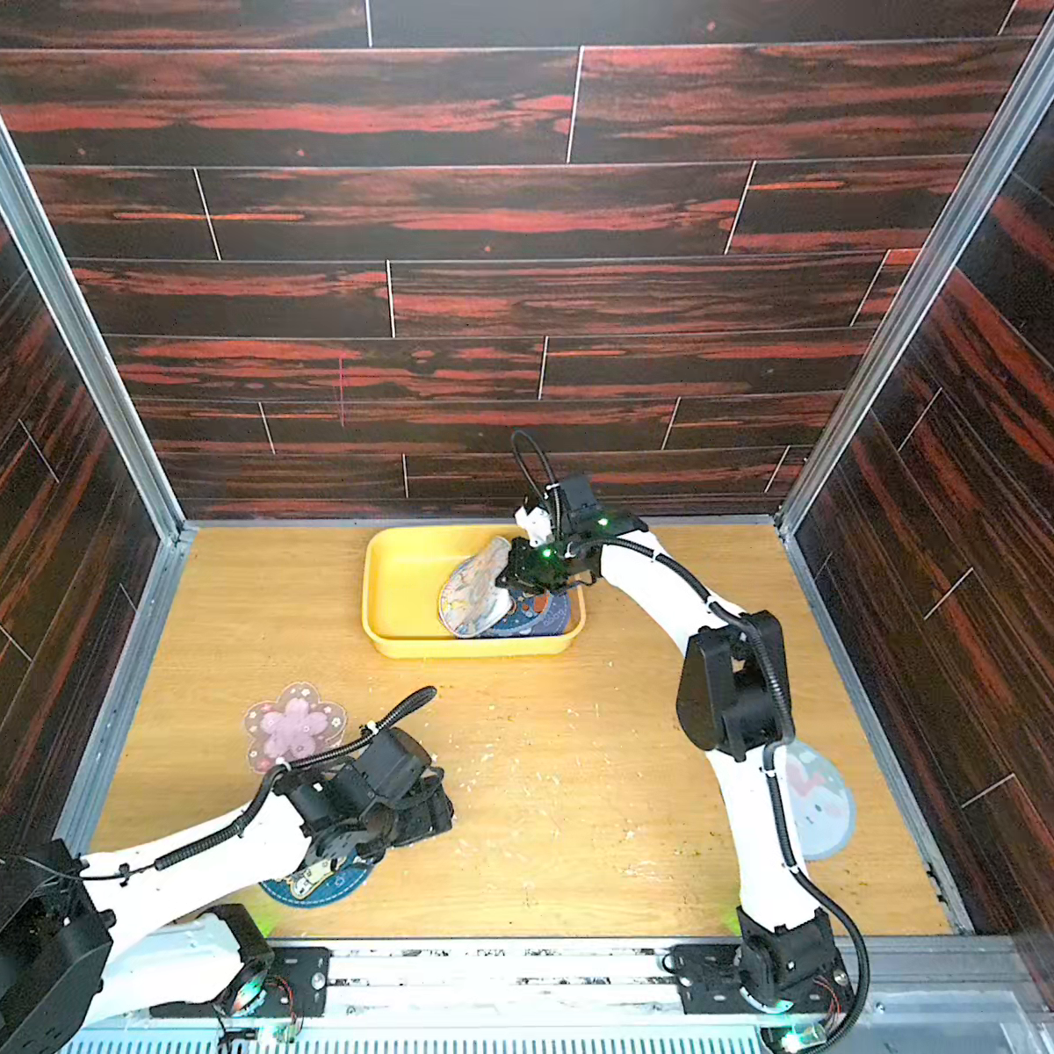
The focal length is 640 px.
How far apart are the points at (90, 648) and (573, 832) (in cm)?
77.3
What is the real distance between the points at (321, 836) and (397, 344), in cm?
69.0
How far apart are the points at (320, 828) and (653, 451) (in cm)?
85.6
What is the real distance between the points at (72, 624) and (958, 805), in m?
1.250
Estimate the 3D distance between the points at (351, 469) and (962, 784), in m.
1.015
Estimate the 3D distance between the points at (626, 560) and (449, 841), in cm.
43.6
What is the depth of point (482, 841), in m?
0.853
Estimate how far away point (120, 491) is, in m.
1.083
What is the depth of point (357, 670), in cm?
101.6
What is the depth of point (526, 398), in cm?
101.6
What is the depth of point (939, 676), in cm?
87.0
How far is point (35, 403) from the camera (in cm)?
86.1
